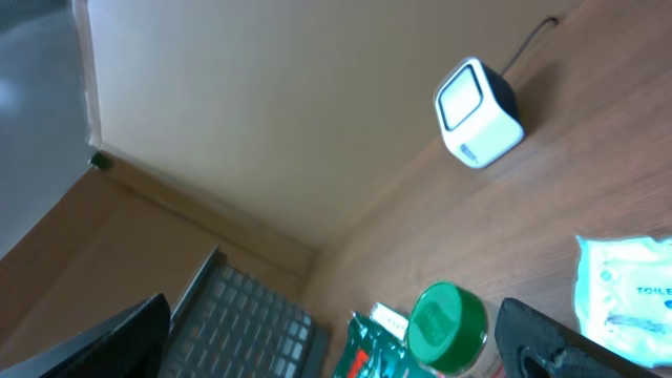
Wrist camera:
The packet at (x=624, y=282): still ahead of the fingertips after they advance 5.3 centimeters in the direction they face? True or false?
True.
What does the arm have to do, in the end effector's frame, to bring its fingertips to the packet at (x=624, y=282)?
Shift 17.5 centimeters right, 6.5 centimeters down and 9.1 centimeters forward.
